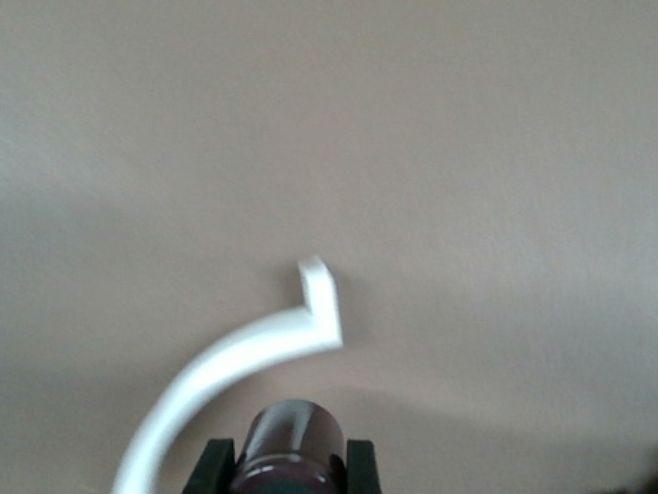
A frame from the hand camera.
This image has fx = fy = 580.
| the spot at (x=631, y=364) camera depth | 23.0 cm. |
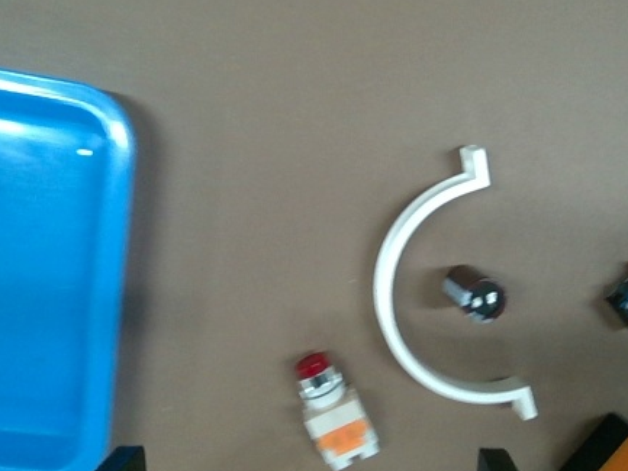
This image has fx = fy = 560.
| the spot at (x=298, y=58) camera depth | 37.1 cm. |
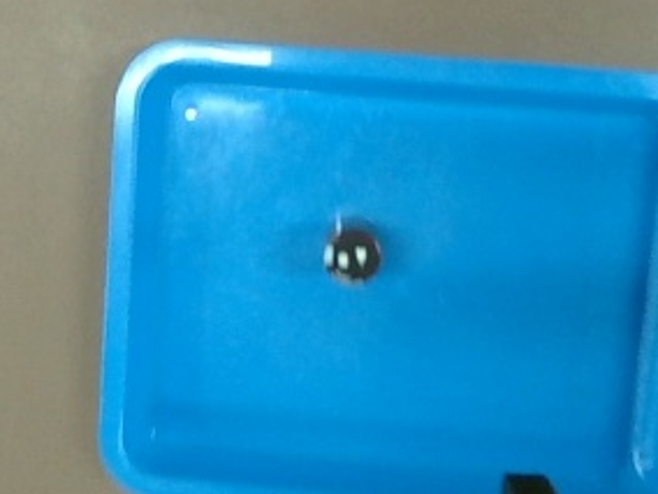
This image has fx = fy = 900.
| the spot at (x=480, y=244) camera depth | 52.5 cm. |
